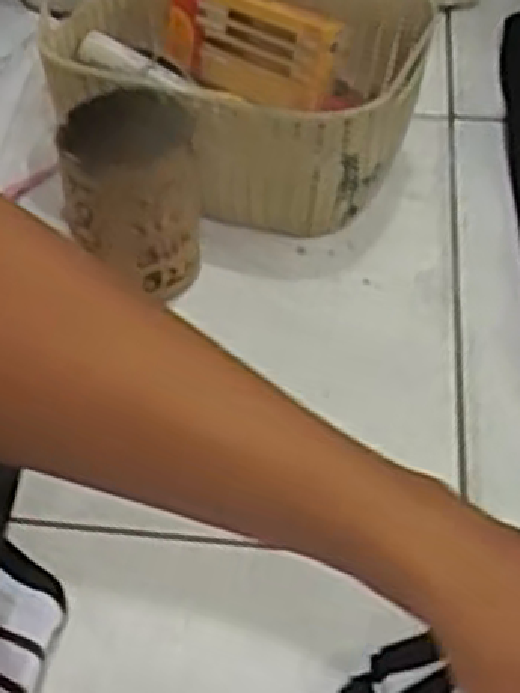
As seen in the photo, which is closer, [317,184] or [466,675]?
[466,675]

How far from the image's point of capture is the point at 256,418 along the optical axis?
0.359m

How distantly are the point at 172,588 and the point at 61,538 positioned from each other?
6.8 centimetres

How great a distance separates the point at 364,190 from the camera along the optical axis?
0.731m

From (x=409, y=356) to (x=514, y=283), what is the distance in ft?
0.260

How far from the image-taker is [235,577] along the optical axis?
576 millimetres

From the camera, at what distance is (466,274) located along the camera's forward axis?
2.345 ft

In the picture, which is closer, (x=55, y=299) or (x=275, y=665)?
(x=55, y=299)

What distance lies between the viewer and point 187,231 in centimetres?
68.6

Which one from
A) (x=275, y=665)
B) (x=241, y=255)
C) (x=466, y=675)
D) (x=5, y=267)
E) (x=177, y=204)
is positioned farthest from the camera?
(x=241, y=255)

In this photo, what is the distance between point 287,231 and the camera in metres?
0.752

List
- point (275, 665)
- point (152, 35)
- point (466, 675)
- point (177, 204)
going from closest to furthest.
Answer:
point (466, 675), point (275, 665), point (177, 204), point (152, 35)

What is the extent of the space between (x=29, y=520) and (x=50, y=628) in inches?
3.03

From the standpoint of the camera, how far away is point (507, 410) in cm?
65.4

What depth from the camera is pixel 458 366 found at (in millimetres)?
691

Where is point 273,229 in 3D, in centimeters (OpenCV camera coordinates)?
(0.9, -8.0, 75.4)

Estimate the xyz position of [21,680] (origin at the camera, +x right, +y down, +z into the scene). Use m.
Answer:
(-0.109, 0.153, 0.501)

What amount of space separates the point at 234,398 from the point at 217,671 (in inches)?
8.95

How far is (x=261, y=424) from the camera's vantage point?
1.176 feet

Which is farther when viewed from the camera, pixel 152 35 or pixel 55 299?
pixel 152 35

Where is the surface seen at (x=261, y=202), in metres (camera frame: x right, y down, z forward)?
(0.001, -0.097, 0.738)

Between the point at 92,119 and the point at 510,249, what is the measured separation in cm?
28.4

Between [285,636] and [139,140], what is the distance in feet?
1.097
